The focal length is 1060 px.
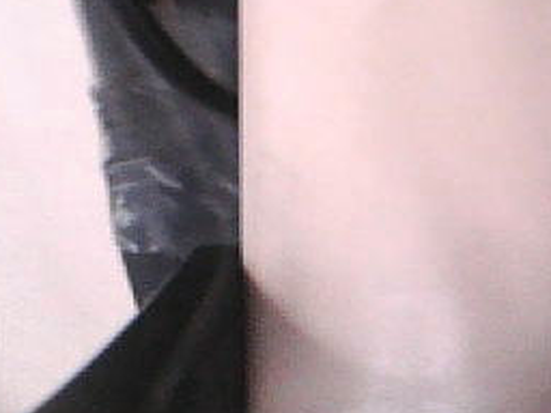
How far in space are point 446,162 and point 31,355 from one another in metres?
0.134

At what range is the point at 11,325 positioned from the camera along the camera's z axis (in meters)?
0.216

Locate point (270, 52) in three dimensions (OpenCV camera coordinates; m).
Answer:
(-0.001, -0.016, 0.109)

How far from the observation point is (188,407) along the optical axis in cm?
9.9

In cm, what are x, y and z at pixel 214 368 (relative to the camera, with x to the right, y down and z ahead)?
(-0.6, 1.6, 11.0)

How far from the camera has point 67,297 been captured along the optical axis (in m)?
0.208

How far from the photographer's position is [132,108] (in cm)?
19.4

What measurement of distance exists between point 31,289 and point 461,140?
0.126 metres

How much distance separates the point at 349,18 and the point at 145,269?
0.346 ft

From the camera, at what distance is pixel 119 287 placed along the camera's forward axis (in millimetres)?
208

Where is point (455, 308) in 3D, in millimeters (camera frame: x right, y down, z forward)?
(17, 10, 100)

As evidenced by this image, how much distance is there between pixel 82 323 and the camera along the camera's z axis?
210 mm

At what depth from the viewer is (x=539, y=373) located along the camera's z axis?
0.089 m

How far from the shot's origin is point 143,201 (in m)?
0.196

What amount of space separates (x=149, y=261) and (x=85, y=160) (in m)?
0.021

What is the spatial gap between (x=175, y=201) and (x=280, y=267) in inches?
3.09

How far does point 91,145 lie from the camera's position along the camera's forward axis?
0.197m

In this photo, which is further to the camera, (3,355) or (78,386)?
(3,355)

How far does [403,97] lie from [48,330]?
0.421 feet
